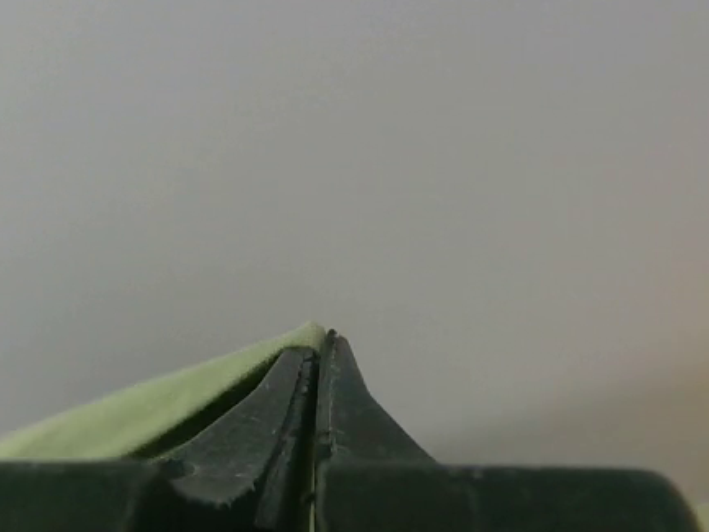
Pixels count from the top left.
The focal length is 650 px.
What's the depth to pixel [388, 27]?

35.9 centimetres

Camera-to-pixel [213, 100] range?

38.9 centimetres

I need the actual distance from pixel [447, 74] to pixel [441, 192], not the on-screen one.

8.2 centimetres

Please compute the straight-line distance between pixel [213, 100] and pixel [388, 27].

11.4 centimetres

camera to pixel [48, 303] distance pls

50.1 centimetres

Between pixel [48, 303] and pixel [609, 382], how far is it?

46.1 centimetres

